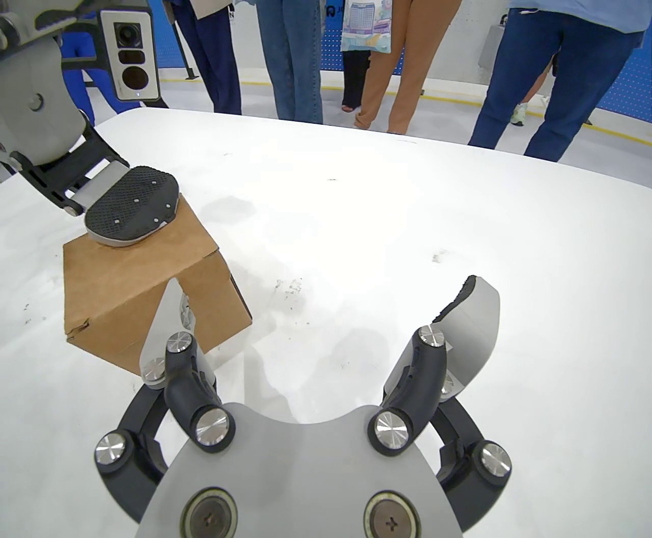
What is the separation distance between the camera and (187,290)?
133 mm

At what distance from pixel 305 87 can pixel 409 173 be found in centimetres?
126.7

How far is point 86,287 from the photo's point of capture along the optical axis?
4.74 inches

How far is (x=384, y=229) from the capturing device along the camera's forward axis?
25.0 cm

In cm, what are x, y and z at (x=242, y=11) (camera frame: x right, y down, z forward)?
(-71.2, -247.4, 227.0)

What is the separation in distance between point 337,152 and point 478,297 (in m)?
0.32

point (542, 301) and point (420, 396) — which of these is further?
point (542, 301)

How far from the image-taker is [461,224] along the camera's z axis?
0.808ft

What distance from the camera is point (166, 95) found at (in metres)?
2.51

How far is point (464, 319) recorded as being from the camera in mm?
74

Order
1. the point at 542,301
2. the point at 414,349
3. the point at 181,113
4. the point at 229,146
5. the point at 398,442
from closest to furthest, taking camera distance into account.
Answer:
the point at 398,442 < the point at 414,349 < the point at 542,301 < the point at 229,146 < the point at 181,113

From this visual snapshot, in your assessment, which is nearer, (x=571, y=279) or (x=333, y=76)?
(x=571, y=279)

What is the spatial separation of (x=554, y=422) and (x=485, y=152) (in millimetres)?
330

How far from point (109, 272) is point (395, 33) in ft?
4.76

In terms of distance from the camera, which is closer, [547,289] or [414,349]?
[414,349]

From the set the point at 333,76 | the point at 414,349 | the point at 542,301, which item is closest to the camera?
the point at 414,349

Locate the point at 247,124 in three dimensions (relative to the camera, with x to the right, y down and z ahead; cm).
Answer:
(-12.0, -24.2, 43.0)

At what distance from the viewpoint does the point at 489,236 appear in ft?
0.77

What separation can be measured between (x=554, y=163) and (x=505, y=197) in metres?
0.13

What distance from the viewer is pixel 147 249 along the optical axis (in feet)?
0.44

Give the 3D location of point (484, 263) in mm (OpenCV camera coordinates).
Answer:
(153, 3, 214)

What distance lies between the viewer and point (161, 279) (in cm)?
12.0

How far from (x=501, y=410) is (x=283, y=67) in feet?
5.23
